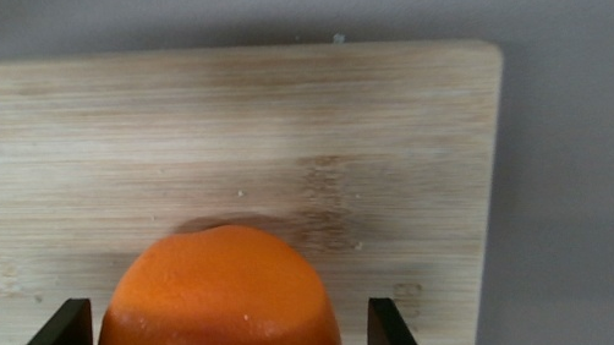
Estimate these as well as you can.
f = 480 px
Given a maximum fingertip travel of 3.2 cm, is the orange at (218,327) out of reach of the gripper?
Yes
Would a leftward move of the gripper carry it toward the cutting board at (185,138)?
Yes
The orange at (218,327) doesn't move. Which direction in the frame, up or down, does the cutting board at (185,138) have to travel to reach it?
Down
